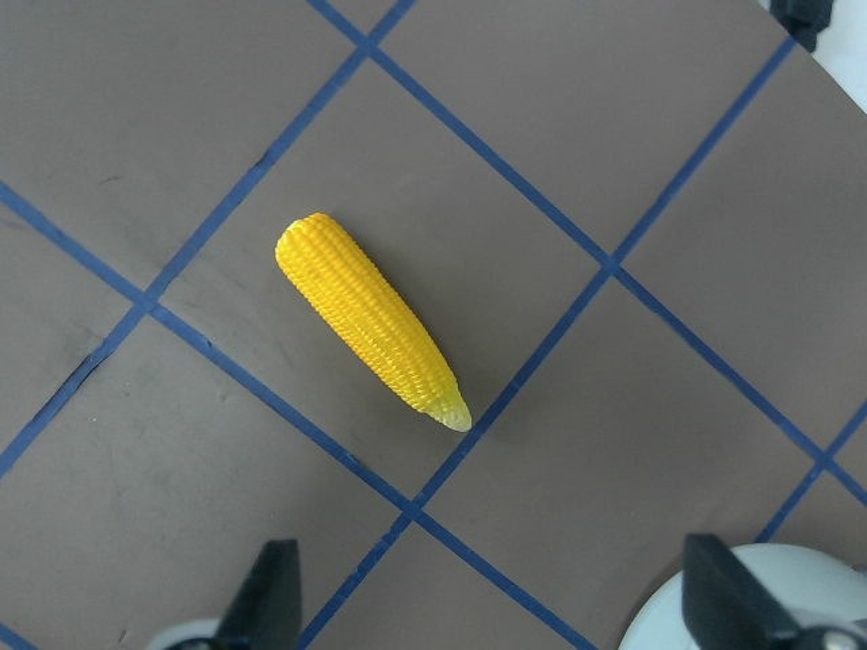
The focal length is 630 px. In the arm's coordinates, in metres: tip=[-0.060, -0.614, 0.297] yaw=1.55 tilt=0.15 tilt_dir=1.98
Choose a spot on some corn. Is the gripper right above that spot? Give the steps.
Corn: pixel (367, 318)
Going straight down, the gripper lands at: (401, 395)
Gap right in the image ~ -0.022 m
Gap up in the image ~ 0.053 m
Image right, in the arm's axes = (cos(yaw), sin(yaw)) = (cos(1.55), sin(1.55)) = (0.021, 1.000)
Image up, in the arm's axes = (-sin(yaw), cos(yaw)) = (-1.000, 0.021)
Move = gap right * image right + gap up * image up = -0.022 * (0.021, 1.000) + 0.053 * (-1.000, 0.021) = (-0.053, -0.021) m
Goal = tip + move = (-0.060, -0.614) + (-0.053, -0.021) = (-0.113, -0.635) m
Distance to move = sqrt((-0.053)**2 + (-0.021)**2) = 0.057 m
Lined up (within 0.02 m)? 0.057 >= 0.02, so no
